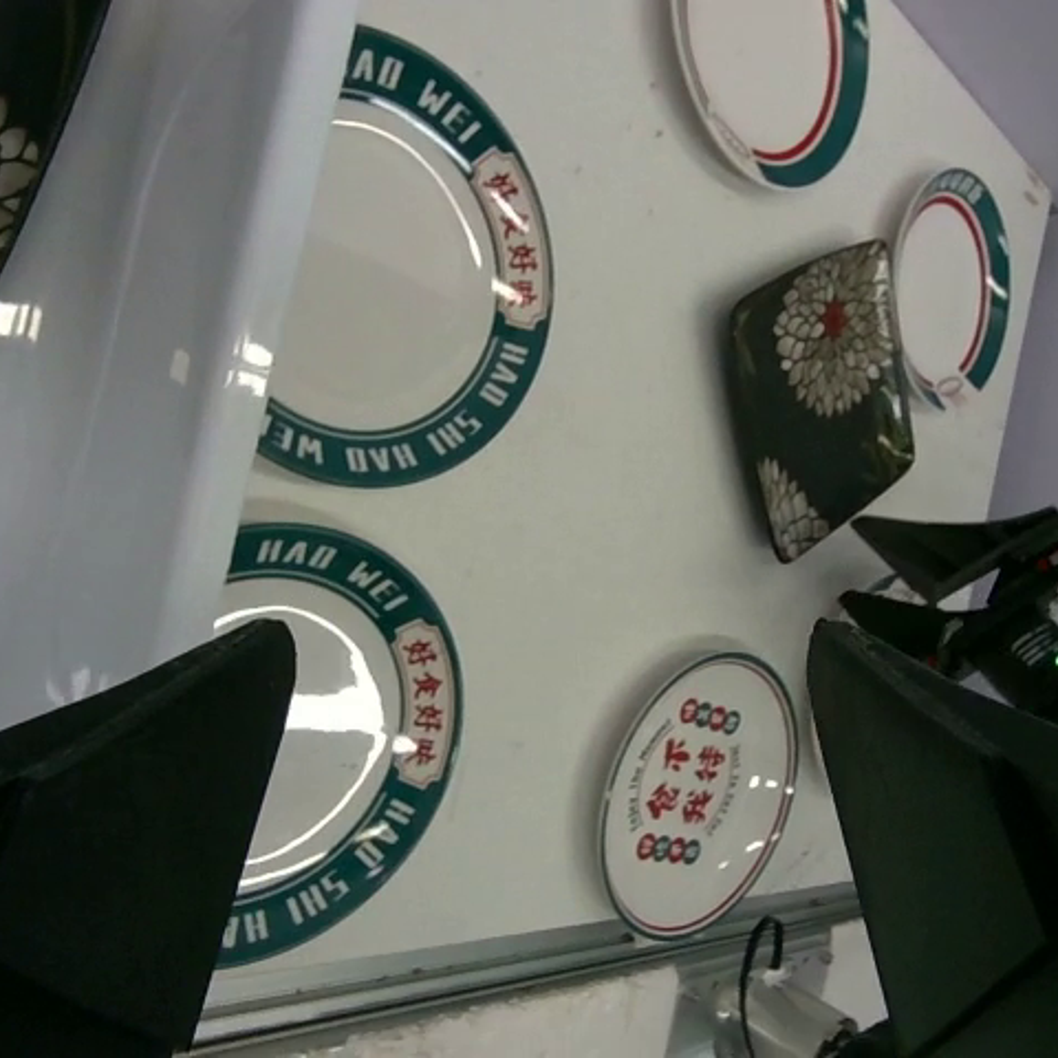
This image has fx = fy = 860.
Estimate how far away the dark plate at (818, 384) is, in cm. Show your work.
Real size ≈ 18.8 cm
Opposite edges: (801, 267), (837, 524)
Size in the image = √((837 - 801)² + (524 - 267)²) = 260 px
Depth = focal length · real size / size in the image = 860 · 18.8 / 260 = 62.2 cm
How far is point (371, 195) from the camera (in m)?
0.392
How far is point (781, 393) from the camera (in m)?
0.597
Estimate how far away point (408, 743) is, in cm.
43.5
